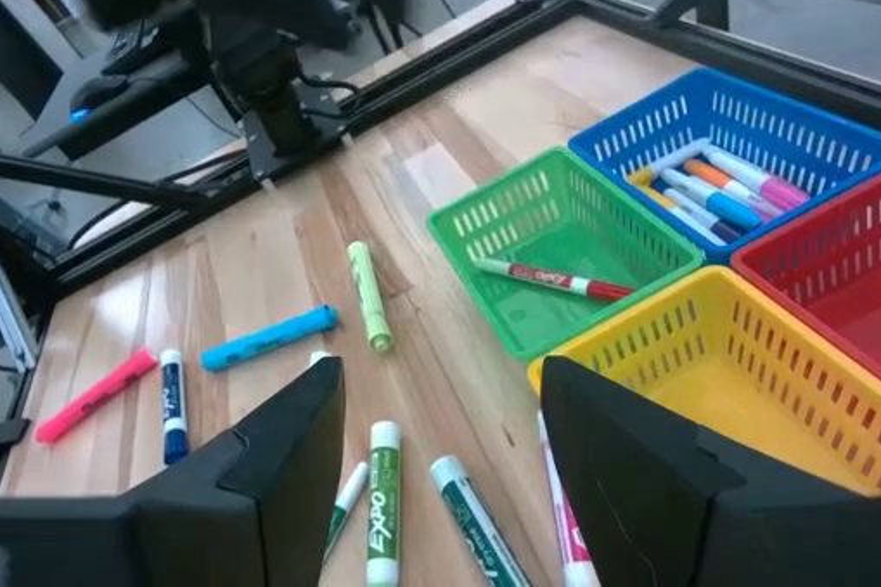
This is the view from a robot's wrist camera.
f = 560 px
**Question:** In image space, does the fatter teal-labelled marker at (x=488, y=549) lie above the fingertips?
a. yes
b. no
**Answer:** b.

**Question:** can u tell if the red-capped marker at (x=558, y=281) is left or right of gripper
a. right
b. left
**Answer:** a.

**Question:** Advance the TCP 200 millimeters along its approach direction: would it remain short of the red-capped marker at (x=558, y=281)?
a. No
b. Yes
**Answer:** b.

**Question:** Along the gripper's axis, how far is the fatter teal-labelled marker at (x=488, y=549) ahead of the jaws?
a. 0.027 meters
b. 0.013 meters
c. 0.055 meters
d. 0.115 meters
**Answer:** d.

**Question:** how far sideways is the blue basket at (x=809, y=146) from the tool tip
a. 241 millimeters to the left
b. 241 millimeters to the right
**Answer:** b.

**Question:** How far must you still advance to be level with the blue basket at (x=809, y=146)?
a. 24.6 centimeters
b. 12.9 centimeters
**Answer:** a.

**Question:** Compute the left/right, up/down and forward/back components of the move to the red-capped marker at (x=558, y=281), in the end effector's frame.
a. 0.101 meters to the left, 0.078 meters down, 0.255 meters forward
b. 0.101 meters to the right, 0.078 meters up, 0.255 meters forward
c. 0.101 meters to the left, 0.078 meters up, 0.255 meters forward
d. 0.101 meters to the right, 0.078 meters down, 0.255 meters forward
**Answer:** d.

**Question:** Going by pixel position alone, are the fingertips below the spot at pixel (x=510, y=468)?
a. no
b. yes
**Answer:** a.

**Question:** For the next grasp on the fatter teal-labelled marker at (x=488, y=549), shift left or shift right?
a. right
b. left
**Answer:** a.

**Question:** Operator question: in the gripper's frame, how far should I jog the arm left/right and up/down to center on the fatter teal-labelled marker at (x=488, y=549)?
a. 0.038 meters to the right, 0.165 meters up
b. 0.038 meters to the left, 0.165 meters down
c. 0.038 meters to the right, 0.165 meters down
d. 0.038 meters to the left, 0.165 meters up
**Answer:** c.

